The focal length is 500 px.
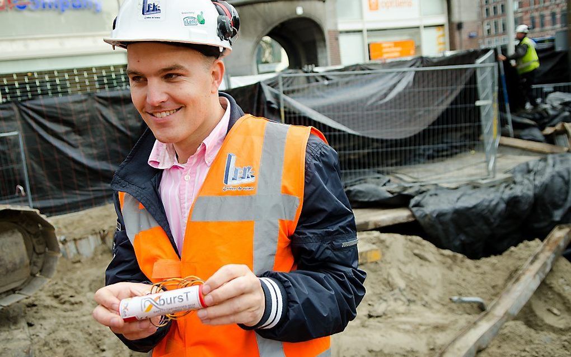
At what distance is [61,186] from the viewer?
8.91 meters

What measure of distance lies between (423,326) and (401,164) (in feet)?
14.7

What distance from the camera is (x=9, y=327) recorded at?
5359 mm

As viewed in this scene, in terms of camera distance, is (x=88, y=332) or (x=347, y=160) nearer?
(x=88, y=332)

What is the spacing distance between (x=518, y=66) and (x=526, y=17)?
258ft

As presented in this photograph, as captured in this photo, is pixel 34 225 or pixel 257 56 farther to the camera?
pixel 257 56

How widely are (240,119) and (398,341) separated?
11.0 ft

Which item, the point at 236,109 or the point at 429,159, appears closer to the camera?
the point at 236,109

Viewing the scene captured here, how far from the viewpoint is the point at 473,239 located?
7.09 meters

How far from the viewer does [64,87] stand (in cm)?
1295

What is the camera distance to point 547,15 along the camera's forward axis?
252 ft

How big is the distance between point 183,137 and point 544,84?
47.7 feet

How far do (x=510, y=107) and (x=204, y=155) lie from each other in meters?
11.8

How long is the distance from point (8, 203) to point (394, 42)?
1609 cm

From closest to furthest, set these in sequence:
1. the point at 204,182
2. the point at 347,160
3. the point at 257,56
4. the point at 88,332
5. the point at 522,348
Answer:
the point at 204,182 < the point at 522,348 < the point at 88,332 < the point at 347,160 < the point at 257,56

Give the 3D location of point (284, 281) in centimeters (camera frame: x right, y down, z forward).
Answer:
(0, 34, 162)

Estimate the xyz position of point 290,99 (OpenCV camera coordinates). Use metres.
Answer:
(0.08, -1.26, 7.88)

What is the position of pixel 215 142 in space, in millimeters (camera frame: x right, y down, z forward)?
(-270, -140, 1921)

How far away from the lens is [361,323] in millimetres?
4988

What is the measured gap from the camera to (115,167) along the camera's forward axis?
920cm

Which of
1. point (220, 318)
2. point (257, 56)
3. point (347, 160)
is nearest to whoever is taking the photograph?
point (220, 318)

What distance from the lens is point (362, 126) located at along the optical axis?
27.7 feet

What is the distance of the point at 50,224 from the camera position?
17.7 ft
